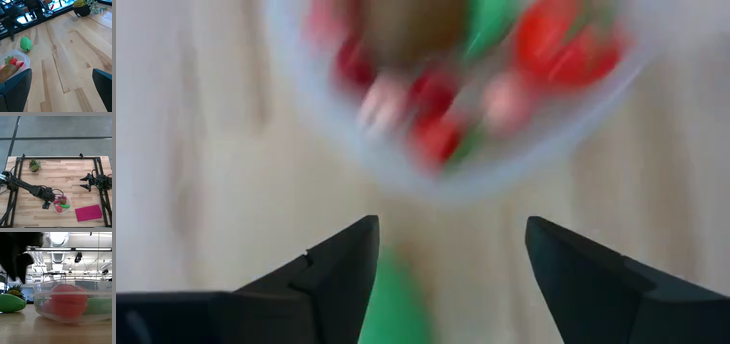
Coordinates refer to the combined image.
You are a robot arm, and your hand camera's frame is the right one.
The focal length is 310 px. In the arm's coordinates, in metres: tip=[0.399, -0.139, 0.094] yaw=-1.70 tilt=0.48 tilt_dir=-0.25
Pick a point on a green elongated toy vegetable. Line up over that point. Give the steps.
Green elongated toy vegetable: pixel (392, 305)
Spot straight below the gripper: (430, 222)
Gap right in the image ≈ -0.027 m
Gap up in the image ≈ -0.057 m
Image right, in the arm's axes = (cos(yaw), sin(yaw)) = (cos(-1.70), sin(-1.70)) = (-0.129, -0.992)
Image up, in the arm's axes = (-sin(yaw), cos(yaw)) = (0.992, -0.129)
Move = gap right × image right + gap up × image up = -0.027 × (-0.129, -0.992) + (-0.057) × (0.992, -0.129) = (-0.053, 0.034) m
Goal = tip + move = (0.399, -0.139) + (-0.053, 0.034) = (0.346, -0.105) m
Distance to move = √((-0.053)² + 0.034²) = 0.063 m
Lined up before the move (within 0.02 m)? 0.063 ≥ 0.02, so no
